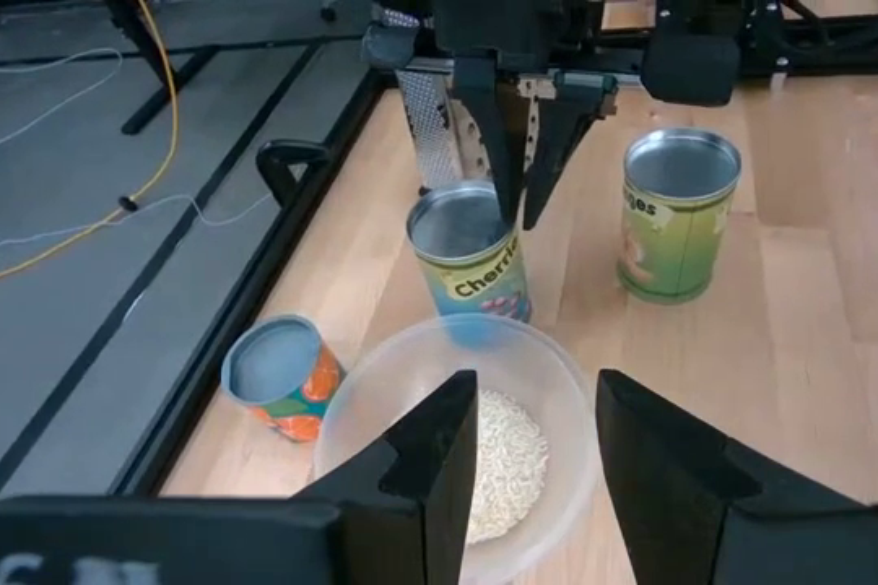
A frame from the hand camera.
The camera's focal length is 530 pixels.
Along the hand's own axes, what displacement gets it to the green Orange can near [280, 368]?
Left 139 mm, down 97 mm and forward 195 mm.

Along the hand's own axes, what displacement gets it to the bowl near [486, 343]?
Left 11 mm, down 84 mm and forward 203 mm.

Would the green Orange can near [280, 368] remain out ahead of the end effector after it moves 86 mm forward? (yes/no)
Yes.

